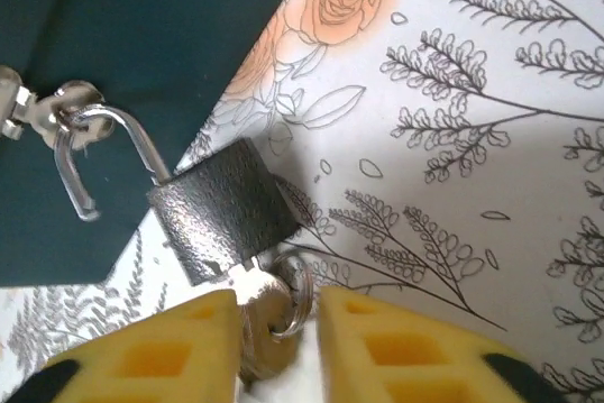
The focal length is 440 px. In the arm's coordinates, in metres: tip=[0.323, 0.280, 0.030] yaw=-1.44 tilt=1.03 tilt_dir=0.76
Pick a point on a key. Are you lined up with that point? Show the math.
Key: pixel (262, 327)
Where the gripper would land if lowered straight down: (327, 305)
Error right in the picture ≈ -0.015 m
Error up in the picture ≈ -0.005 m
Picture right, in the arm's axes = (cos(yaw), sin(yaw)) = (cos(-1.44), sin(-1.44)) = (0.130, -0.991)
Picture up, in the arm's axes = (-sin(yaw), cos(yaw)) = (0.991, 0.130)
Move = error right * picture right + error up * picture up = -0.015 * (0.130, -0.991) + (-0.005) * (0.991, 0.130) = (-0.007, 0.014) m
New position = tip + move = (0.323, 0.280) + (-0.007, 0.014) = (0.316, 0.294) m
Distance to move = sqrt((-0.007)^2 + 0.014^2) = 0.016 m
Lined up (within 0.02 m)? 0.016 < 0.02, so yes
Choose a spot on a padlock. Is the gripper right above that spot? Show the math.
Padlock: pixel (225, 209)
Where the gripper would land if lowered straight down: (327, 305)
Error right in the picture ≈ -0.015 m
Error up in the picture ≈ 0.023 m
Picture right, in the arm's axes = (cos(yaw), sin(yaw)) = (cos(-1.44), sin(-1.44)) = (0.130, -0.991)
Picture up, in the arm's axes = (-sin(yaw), cos(yaw)) = (0.991, 0.130)
Move = error right * picture right + error up * picture up = -0.015 * (0.130, -0.991) + 0.023 * (0.991, 0.130) = (0.021, 0.018) m
New position = tip + move = (0.323, 0.280) + (0.021, 0.018) = (0.344, 0.298) m
Distance to move = sqrt(0.021^2 + 0.018^2) = 0.028 m
Lined up (within 0.02 m)? 0.028 >= 0.02, so no
